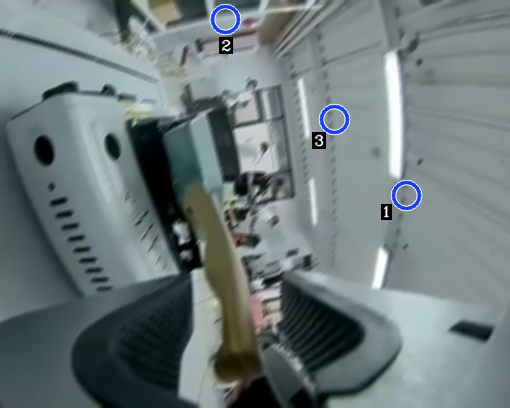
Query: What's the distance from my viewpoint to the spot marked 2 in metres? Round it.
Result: ~1.3 m
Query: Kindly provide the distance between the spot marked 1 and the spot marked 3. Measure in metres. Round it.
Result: ~2.0 m
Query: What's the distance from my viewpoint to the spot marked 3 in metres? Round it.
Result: ~3.5 m
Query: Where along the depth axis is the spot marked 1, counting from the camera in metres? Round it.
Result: ~2.2 m
